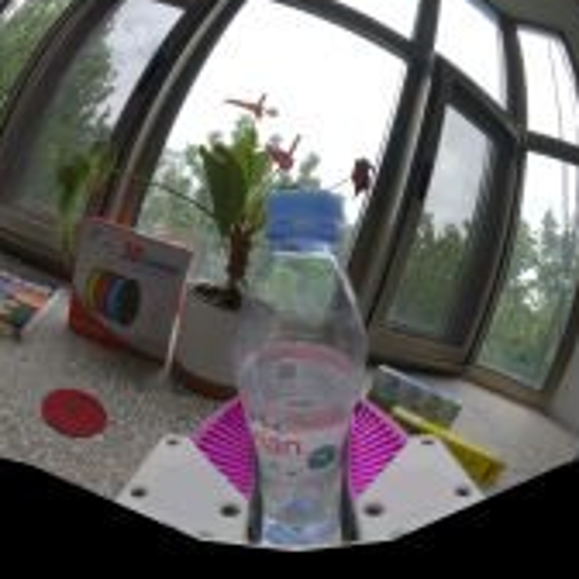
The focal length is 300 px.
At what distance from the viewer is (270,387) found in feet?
0.31

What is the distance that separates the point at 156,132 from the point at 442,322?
1160 millimetres

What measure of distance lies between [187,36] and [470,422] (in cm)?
128.2

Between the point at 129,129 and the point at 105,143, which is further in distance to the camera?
the point at 129,129

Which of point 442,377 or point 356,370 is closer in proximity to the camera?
point 356,370

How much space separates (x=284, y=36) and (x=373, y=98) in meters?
0.38

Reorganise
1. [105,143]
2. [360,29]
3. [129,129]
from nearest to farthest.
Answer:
1. [105,143]
2. [129,129]
3. [360,29]

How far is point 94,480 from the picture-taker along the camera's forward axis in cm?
19.3

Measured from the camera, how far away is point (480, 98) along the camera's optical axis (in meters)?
0.80

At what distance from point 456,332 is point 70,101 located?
158.5 centimetres

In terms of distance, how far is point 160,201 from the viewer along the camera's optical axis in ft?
2.52

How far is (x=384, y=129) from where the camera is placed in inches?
34.25

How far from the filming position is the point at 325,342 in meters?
0.09

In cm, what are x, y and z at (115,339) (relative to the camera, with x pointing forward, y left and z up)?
(46.5, 30.8, -9.1)

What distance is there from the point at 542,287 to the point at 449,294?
44.2cm

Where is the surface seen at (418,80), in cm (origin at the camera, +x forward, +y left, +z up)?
(81.0, -46.0, 74.3)

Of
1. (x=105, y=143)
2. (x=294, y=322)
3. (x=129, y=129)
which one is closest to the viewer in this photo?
(x=294, y=322)

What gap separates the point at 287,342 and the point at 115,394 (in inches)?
14.85

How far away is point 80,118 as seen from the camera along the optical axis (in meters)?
0.60

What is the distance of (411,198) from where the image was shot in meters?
0.81

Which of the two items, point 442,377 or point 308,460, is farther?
point 442,377

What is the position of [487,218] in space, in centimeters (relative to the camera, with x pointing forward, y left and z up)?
(99.3, -79.3, 27.7)

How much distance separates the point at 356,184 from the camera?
50.0 cm
